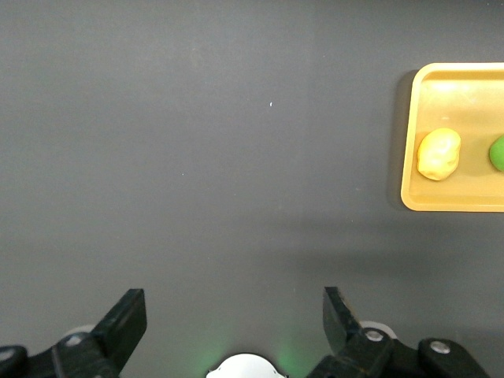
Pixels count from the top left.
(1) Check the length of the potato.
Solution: Estimated 3.7 inches.
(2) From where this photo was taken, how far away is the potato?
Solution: Somewhere near 20.9 inches.
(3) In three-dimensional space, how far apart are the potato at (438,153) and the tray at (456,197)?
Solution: My estimate is 4.6 inches.
